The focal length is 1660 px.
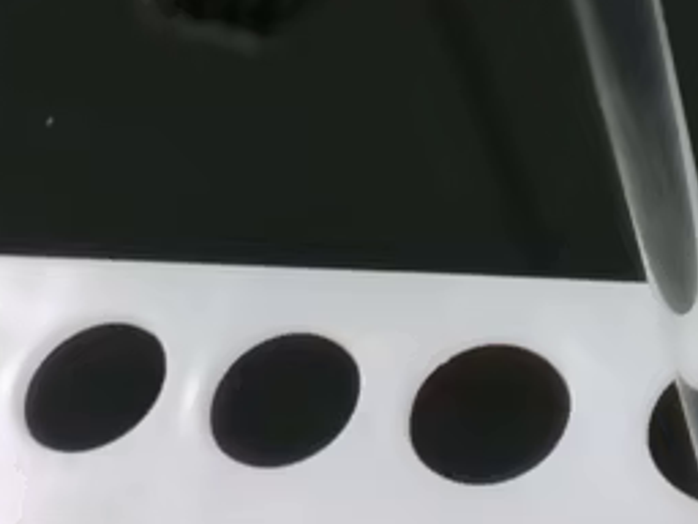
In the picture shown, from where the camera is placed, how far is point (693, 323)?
0.215 meters

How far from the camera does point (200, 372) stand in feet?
0.777

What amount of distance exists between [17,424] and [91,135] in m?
0.158

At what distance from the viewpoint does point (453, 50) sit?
37.3 cm

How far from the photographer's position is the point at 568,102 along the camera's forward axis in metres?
0.357

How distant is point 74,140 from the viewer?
1.270 feet

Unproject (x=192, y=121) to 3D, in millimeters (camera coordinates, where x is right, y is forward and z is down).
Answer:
(-36, 382, -32)

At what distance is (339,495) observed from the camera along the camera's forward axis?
8.70 inches

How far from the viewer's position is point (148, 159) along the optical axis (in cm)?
37.8

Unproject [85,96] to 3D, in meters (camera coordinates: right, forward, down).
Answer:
(-0.062, 0.395, -0.039)

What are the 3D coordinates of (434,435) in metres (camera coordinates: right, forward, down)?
(0.017, 0.324, 0.033)

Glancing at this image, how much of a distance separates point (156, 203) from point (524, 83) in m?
0.086

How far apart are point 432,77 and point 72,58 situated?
92 millimetres

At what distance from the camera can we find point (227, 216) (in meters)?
0.363

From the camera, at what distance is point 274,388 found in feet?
1.103

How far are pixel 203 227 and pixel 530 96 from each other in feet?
0.252
